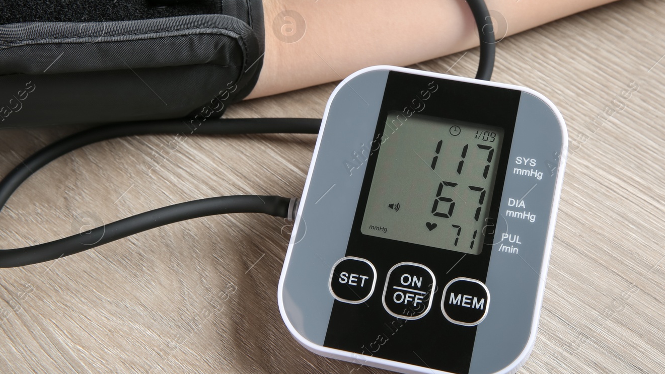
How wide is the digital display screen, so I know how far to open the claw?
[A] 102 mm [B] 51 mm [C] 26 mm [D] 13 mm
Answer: [B] 51 mm
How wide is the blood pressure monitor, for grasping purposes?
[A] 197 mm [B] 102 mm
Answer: [B] 102 mm
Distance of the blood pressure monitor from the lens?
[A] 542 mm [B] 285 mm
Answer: [B] 285 mm
